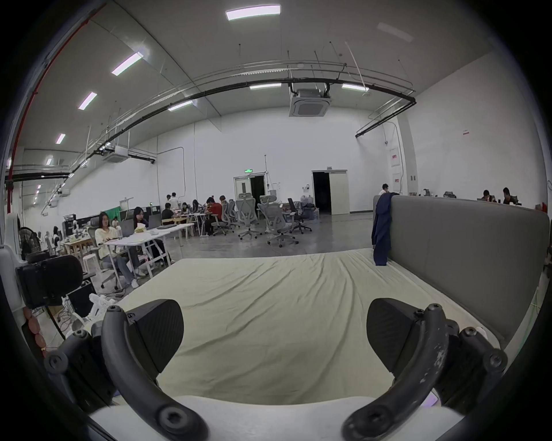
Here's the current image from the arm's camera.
**Question:** camera distance: point (358, 312) less than point (360, 146)?
**Answer:** yes

**Question:** Compare the depth of point (181, 209) and point (190, 239); which is closer to the camera?
**Answer:** point (190, 239)

**Question:** Less than 4 metres from the camera: is that where point (360, 127) is?
**Answer:** no

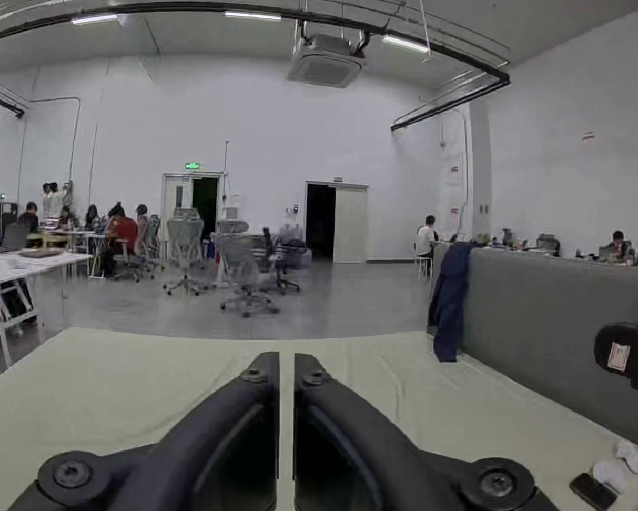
**Question:** camera distance: point (380, 405) less than point (209, 312)?
**Answer:** yes

**Question:** Compare the depth of point (413, 112) and point (166, 399); which is closer to the camera?
**Answer:** point (166, 399)

**Question:** Less than 10 metres from the camera: is that where point (66, 181) is?
**Answer:** yes

